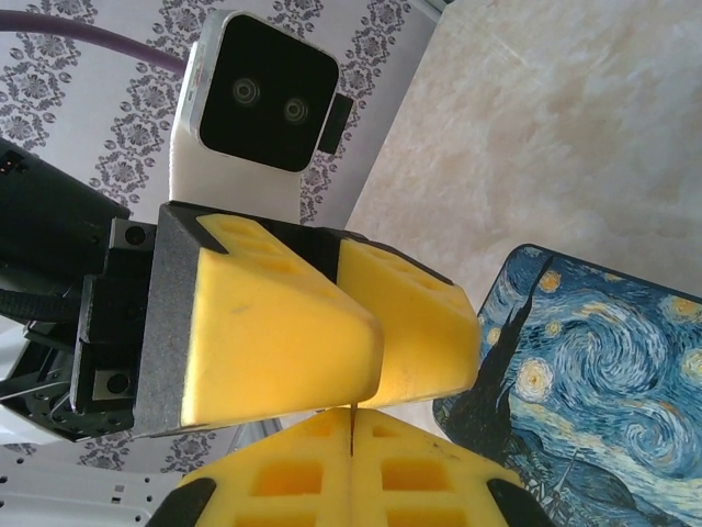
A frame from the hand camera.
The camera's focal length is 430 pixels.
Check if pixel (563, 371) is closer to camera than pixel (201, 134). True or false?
False.
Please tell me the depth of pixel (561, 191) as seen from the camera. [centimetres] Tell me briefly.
35.5cm.
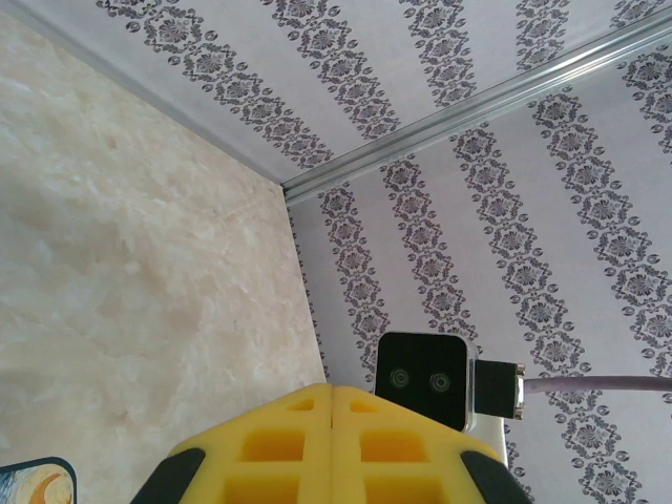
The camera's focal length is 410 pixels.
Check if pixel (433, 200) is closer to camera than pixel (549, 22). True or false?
False.
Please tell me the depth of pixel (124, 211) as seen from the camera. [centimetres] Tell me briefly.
39.2cm.
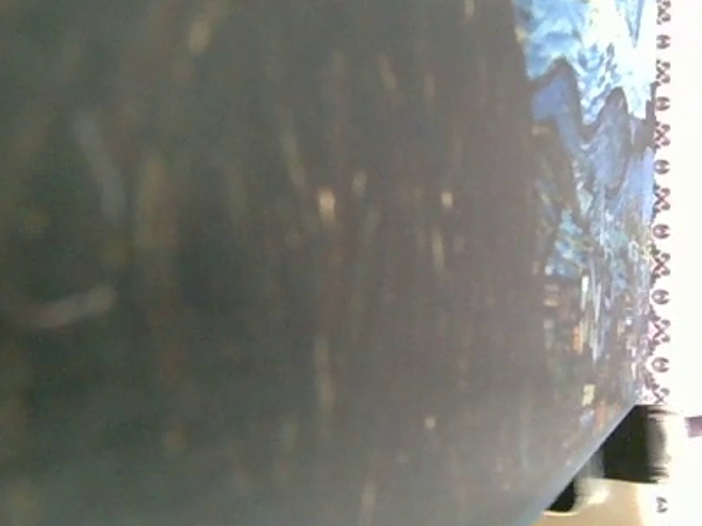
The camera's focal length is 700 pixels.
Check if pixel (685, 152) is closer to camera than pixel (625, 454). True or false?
False.
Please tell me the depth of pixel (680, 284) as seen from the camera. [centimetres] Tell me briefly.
63.2cm.
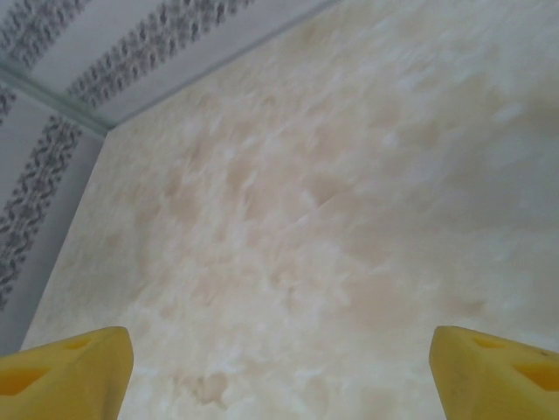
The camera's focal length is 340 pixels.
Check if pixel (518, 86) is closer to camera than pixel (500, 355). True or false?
False.
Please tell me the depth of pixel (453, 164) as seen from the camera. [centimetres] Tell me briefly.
23.7cm.
